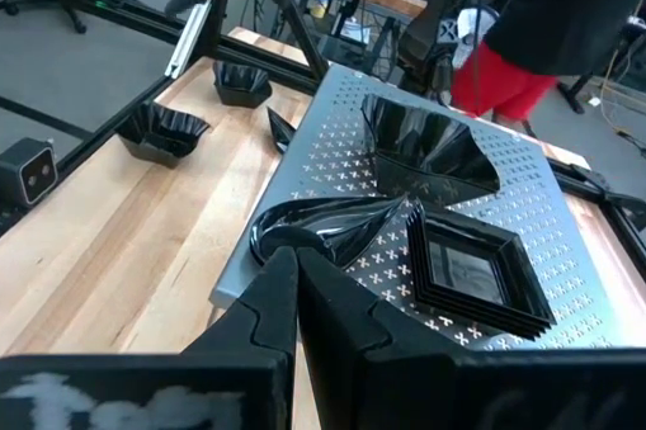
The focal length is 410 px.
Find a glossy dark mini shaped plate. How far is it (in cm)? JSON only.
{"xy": [401, 137], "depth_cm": 31.4}
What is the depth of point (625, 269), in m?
0.569
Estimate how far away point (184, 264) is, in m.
0.387
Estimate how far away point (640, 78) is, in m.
4.220
